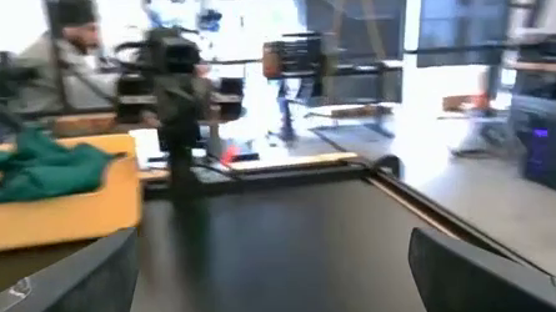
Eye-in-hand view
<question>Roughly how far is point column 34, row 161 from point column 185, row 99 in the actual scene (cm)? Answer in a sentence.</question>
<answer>As the crow flies, point column 34, row 161 to point column 185, row 99 is 24.5 centimetres.</answer>
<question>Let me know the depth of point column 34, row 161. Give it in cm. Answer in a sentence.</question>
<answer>The z-distance from the camera to point column 34, row 161 is 56.0 centimetres.</answer>
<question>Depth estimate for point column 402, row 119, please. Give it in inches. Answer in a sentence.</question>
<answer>Measured from the camera, point column 402, row 119 is 185.8 inches away.</answer>
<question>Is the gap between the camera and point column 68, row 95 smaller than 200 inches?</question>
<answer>Yes.</answer>
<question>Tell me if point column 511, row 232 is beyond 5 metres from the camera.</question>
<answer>No.</answer>
